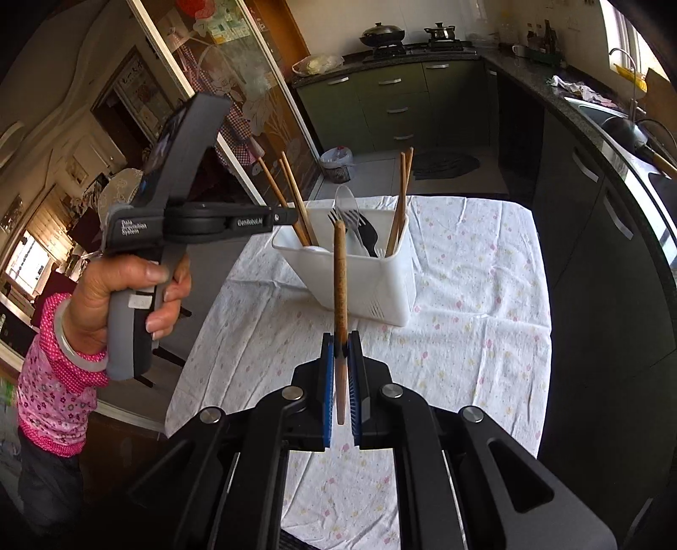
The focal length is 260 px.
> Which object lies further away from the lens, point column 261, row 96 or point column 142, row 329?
point column 261, row 96
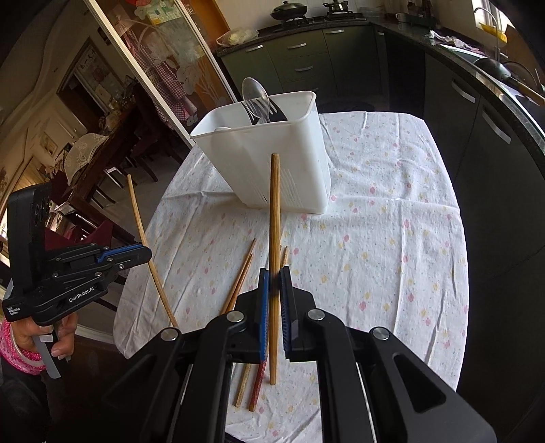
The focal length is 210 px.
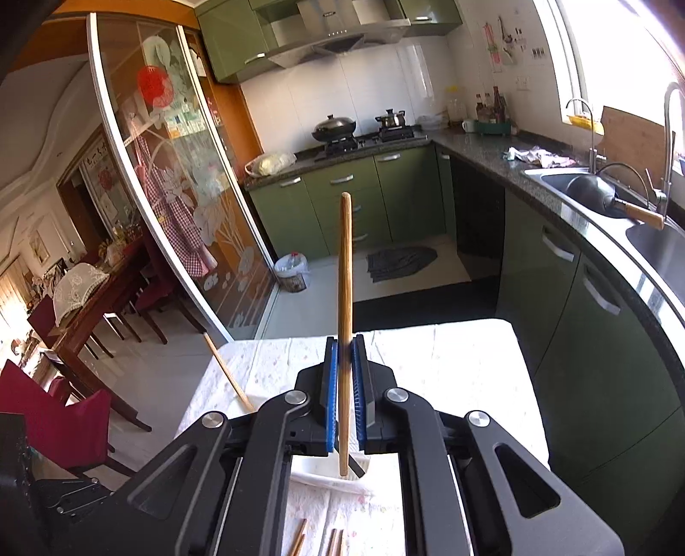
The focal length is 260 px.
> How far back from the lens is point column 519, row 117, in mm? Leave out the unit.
1056
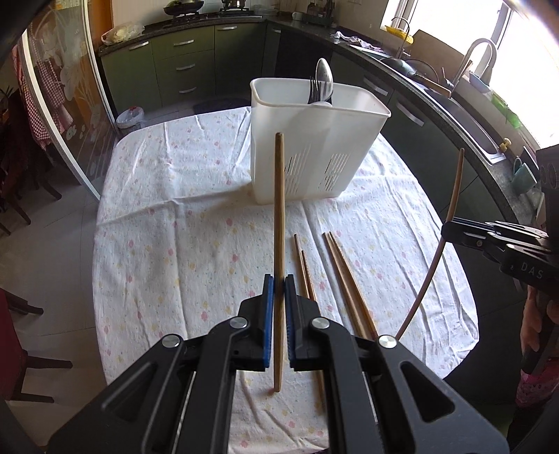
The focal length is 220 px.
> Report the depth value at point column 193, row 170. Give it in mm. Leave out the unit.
312
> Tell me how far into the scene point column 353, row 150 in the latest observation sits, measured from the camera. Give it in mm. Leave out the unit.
225
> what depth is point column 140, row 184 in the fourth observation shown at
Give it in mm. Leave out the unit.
291
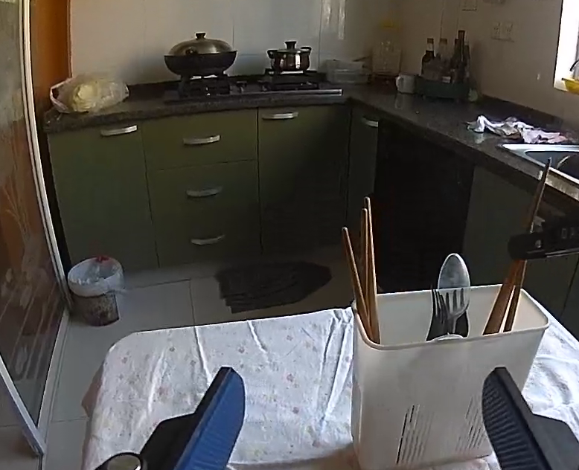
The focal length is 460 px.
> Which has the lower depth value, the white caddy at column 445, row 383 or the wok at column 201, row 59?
white caddy
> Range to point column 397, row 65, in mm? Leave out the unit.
2331
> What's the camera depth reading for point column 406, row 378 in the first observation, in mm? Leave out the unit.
304
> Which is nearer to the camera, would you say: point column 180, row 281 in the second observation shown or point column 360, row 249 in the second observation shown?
point column 360, row 249 in the second observation shown
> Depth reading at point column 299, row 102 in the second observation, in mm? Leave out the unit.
197
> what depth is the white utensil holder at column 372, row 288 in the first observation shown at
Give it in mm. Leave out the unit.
271
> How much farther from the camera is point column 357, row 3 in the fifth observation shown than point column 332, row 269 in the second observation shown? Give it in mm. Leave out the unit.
1986
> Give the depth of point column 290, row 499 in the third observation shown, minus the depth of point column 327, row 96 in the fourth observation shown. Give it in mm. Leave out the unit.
52
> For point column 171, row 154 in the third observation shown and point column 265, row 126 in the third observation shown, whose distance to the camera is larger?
point column 265, row 126 in the third observation shown
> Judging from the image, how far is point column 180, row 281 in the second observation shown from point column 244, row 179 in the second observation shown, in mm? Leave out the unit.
198
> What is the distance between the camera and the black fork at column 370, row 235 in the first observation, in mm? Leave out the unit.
285
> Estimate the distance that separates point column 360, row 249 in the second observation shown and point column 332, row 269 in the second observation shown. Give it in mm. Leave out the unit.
44
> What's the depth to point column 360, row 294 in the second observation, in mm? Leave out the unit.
219
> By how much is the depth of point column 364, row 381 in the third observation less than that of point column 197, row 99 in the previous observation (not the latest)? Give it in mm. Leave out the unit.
1432
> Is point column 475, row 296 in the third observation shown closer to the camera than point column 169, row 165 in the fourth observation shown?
no
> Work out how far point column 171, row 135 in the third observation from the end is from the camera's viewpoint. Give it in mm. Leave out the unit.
968
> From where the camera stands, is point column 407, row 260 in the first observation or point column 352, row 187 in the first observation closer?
point column 407, row 260 in the first observation
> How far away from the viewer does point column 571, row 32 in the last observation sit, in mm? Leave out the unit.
1326
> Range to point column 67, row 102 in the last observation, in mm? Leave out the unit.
1650
